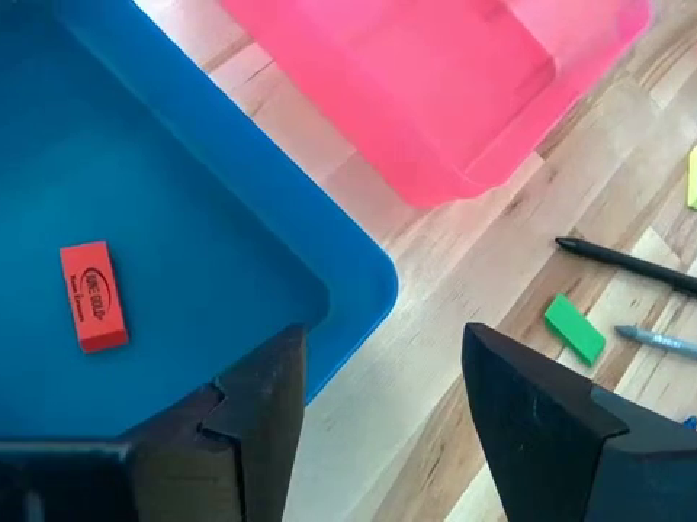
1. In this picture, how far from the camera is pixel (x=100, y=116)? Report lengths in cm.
That's 24.4 centimeters.
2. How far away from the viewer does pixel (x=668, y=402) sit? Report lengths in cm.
30.9 centimeters.
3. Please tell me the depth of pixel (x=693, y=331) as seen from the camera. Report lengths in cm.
Depth: 32.7 centimeters.
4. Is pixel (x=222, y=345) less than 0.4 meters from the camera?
Yes.
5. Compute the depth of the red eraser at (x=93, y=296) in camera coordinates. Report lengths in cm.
Around 21.9 centimeters.
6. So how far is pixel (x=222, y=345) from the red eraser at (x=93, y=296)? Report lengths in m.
I'd say 0.065 meters.
